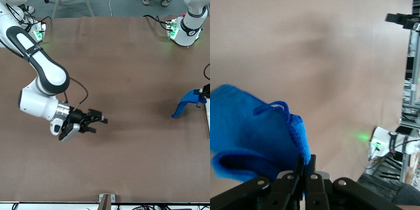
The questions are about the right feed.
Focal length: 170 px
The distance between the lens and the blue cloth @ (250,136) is 21.4 centimetres.
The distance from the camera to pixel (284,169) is 18.5 centimetres.
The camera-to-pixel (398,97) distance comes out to 150.3 centimetres.
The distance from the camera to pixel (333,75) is 67.1 centimetres.
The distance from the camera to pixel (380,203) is 9.0 centimetres.
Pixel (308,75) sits 56.1 centimetres from the camera.
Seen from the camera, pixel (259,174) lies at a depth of 18.7 centimetres.
